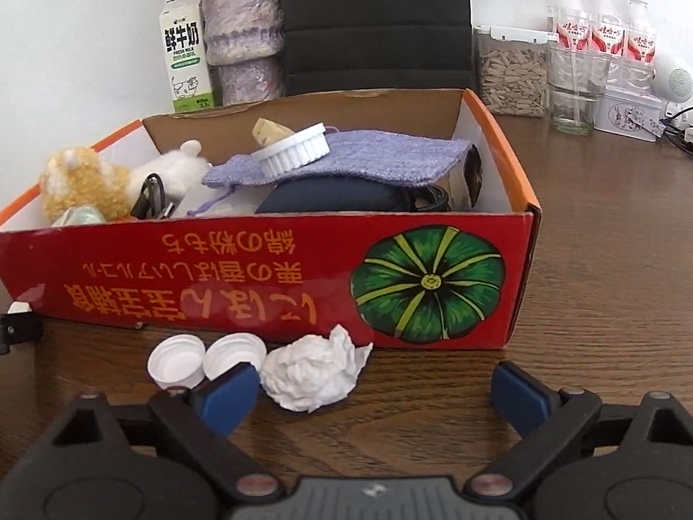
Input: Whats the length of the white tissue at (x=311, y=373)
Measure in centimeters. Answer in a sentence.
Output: The length of the white tissue at (x=311, y=373) is about 4.9 cm.
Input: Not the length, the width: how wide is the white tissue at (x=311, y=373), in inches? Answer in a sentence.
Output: Width-wise, the white tissue at (x=311, y=373) comes in at 1.1 in.
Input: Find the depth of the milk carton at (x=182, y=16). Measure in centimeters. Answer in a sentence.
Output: The camera is separated from the milk carton at (x=182, y=16) by 48.5 cm.
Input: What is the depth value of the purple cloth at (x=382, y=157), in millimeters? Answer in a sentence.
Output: Relative to the camera, the purple cloth at (x=382, y=157) sits at a depth of 195 mm.
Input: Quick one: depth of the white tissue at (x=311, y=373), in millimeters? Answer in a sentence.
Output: Seen from the camera, the white tissue at (x=311, y=373) lies at a depth of 151 mm.
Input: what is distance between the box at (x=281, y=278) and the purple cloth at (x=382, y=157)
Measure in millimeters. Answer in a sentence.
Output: From the box at (x=281, y=278) to the purple cloth at (x=382, y=157) it is 82 mm.
